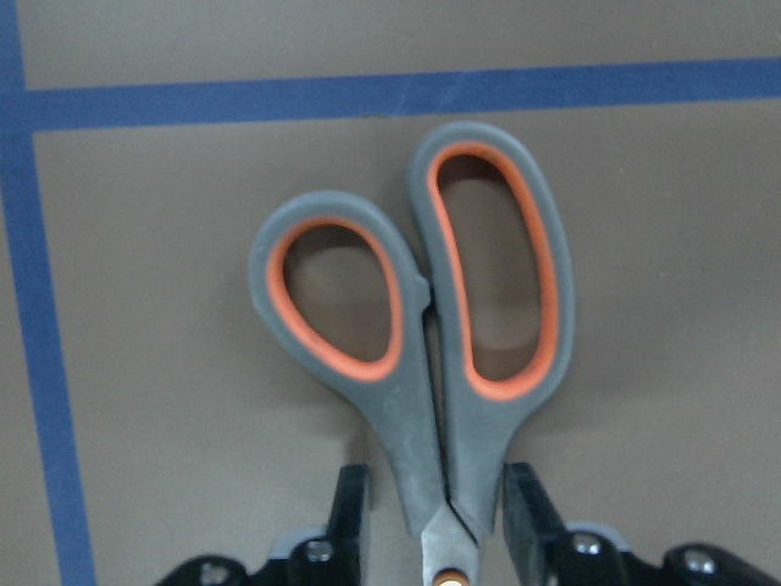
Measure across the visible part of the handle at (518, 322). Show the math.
Real size ≈ 3.5 cm
Opposite edges: (441, 333), (573, 315)
Size in the image = √((573 − 441)² + (333 − 315)²) = 133 px
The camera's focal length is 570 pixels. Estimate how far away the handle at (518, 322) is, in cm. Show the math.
Depth = focal length × real size / size in the image = 570 × 3.5 / 133 = 15.0 cm
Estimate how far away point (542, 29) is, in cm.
14.1
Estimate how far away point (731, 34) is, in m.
0.141
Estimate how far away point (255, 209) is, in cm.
14.7
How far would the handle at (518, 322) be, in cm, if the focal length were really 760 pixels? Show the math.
Depth = focal length × real size / size in the image = 760 × 3.5 / 133 = 20.0 cm
